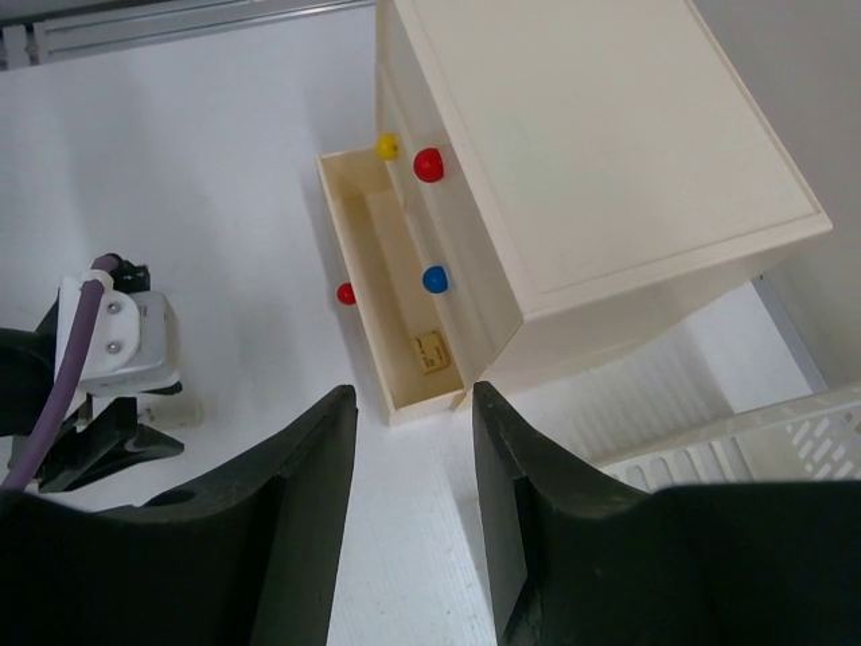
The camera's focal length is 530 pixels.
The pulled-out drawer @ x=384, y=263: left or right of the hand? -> Left, that's it.
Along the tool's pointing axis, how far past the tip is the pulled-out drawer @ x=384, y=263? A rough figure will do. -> The pulled-out drawer @ x=384, y=263 is 28 centimeters ahead.
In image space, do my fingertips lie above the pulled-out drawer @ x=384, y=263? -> No.
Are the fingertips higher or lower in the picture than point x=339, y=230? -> In the picture, the fingertips appear lower than point x=339, y=230.
